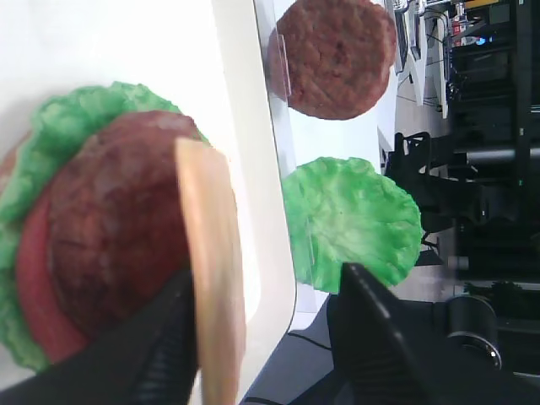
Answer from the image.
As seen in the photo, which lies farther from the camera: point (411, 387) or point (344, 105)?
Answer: Point (344, 105)
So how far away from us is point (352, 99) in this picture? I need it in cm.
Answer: 28.8 cm
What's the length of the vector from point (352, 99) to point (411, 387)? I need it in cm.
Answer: 24.0 cm
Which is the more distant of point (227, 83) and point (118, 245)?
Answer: Point (227, 83)
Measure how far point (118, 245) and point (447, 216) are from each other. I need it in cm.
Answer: 298.6 cm
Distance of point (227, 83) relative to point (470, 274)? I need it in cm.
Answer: 560.1 cm
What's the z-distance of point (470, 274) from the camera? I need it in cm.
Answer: 513.9 cm
